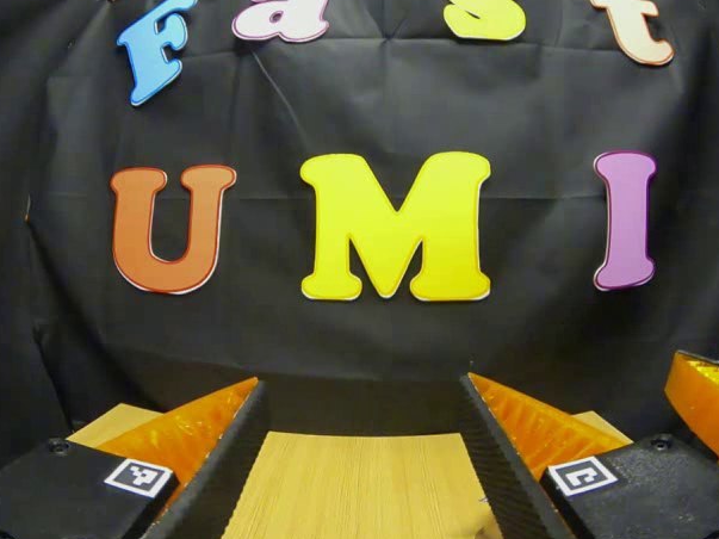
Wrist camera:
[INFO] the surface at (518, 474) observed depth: 75 mm.
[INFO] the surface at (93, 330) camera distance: 374 mm.
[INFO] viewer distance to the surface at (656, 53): 274 mm.
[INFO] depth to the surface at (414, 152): 326 mm.
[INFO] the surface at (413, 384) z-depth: 355 mm.
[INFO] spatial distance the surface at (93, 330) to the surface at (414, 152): 427 mm.
